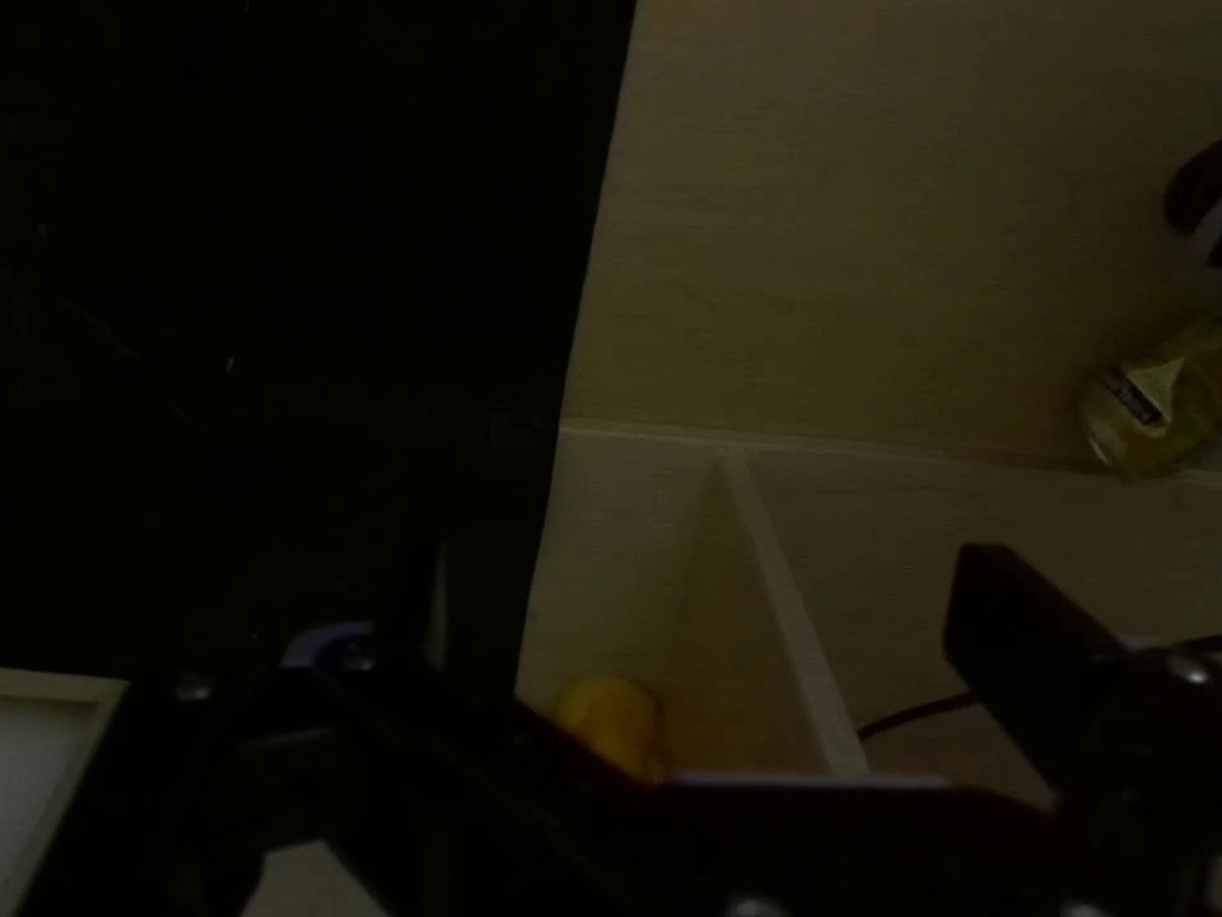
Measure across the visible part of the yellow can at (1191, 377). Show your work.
Real span ≈ 6.2 cm
Endpoints: (1172, 335), (1220, 439)
Span in pixels = √((1220 - 1172)² + (439 - 335)²) = 115 px
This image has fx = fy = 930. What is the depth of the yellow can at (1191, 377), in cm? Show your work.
Distance from the camera = focal length · real span / span in pixels = 930 · 6.2 / 115 = 50.1 cm
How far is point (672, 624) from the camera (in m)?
0.640
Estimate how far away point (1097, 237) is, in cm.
50.8
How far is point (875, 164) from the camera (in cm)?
49.1
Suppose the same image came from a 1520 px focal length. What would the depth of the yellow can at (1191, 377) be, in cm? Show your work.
Distance from the camera = focal length · real span / span in pixels = 1520 · 6.2 / 115 = 81.9 cm
